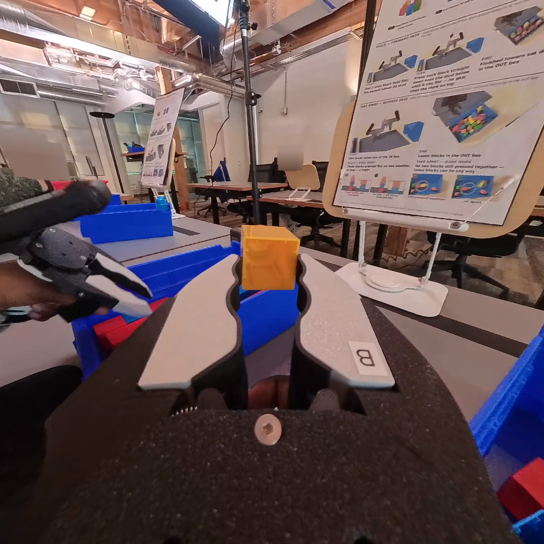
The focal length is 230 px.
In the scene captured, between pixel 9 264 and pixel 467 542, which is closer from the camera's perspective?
pixel 467 542

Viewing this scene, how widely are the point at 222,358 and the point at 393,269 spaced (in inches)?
99.29

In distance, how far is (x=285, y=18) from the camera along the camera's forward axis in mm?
2852

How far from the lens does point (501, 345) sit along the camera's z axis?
346mm

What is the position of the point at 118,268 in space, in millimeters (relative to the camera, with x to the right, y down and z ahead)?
(-211, -4, 312)

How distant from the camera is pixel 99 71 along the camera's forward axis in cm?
456.0

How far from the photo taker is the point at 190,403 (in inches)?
2.54

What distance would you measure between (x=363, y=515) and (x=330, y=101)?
5550 millimetres

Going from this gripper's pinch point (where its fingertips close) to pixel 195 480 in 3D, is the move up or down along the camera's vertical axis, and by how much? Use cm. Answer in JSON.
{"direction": "down", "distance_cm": 4.8}

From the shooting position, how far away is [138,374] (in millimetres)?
64

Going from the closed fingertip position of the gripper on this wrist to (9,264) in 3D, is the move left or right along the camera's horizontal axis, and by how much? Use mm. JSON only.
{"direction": "left", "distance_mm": 260}

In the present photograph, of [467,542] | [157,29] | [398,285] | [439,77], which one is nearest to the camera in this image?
[467,542]

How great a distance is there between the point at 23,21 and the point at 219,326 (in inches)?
206.84

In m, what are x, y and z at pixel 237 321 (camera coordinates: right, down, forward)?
(-0.012, 0.018, 0.083)

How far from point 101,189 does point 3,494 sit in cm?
26.4

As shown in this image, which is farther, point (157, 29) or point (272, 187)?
point (157, 29)

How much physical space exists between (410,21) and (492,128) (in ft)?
0.82

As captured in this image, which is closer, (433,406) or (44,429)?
(433,406)

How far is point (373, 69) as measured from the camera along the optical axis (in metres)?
0.44

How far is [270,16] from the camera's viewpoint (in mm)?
2965

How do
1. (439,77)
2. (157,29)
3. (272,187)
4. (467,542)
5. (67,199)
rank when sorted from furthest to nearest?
(157,29) > (272,187) > (439,77) > (67,199) > (467,542)

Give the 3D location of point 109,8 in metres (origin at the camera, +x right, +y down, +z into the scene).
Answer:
(-2.540, -4.129, 3.575)

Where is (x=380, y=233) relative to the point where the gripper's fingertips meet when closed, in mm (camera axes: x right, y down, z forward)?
(924, -317, 1793)

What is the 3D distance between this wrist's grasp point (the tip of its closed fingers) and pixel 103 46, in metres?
5.31

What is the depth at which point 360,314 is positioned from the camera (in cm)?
8.6

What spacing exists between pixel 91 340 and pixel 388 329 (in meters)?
0.32

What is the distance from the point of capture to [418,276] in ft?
6.87
